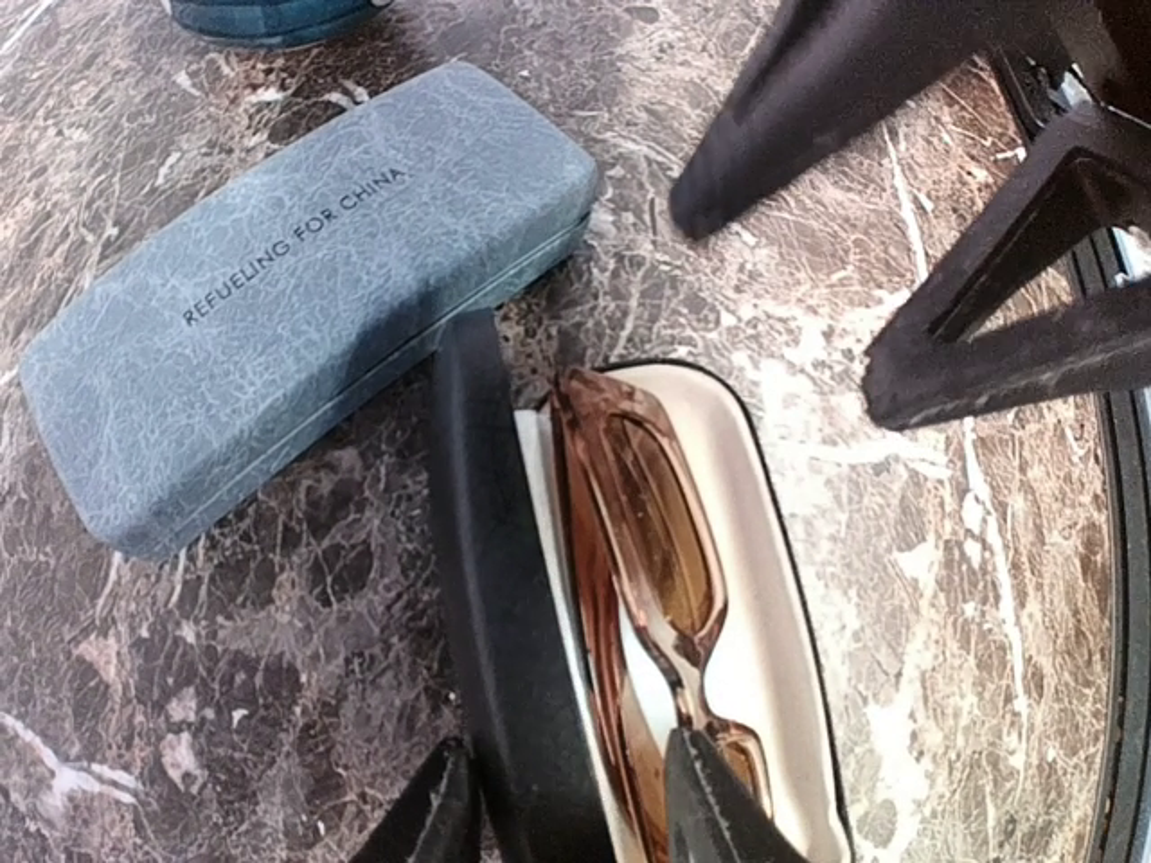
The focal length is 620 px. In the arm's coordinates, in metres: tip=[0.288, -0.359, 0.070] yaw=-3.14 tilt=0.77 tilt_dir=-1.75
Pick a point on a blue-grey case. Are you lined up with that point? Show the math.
Blue-grey case: at (317, 277)
Spot straight below the gripper: (575, 761)
Offset right in the image ~ -0.056 m
Offset up in the image ~ 0.100 m
Image right, in the arm's axes = (cos(yaw), sin(yaw)) = (cos(-3.14), sin(-3.14)) = (-1.000, -0.002)
Image up, in the arm's axes = (-sin(yaw), cos(yaw)) = (0.002, -1.000)
Move = offset right * image right + offset up * image up = -0.056 * (-1.000, -0.002) + 0.100 * (0.002, -1.000) = (0.056, -0.100) m
Target = tip + move = (0.288, -0.359) + (0.056, -0.100) = (0.344, -0.459) m
Distance to move = sqrt(0.056**2 + (-0.100)**2) = 0.115 m
Lined up (within 0.02 m)? 0.115 >= 0.02, so no
